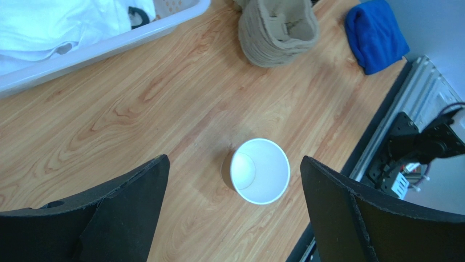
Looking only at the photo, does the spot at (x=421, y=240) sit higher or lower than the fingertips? Lower
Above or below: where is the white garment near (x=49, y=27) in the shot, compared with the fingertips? Above
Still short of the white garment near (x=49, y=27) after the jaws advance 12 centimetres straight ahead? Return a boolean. True
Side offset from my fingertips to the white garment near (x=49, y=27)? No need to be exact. 22 centimetres left
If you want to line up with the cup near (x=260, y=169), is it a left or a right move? Right
